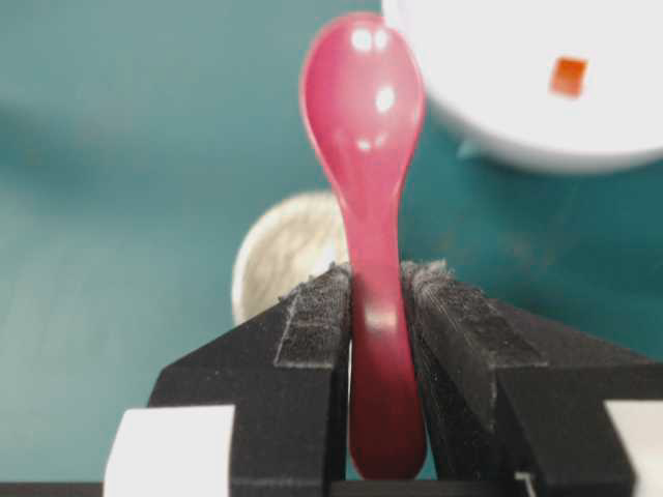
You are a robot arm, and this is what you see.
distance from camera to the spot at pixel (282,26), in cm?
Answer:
About 35.8 centimeters.
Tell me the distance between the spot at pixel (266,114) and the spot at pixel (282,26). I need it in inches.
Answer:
About 2.4 inches.
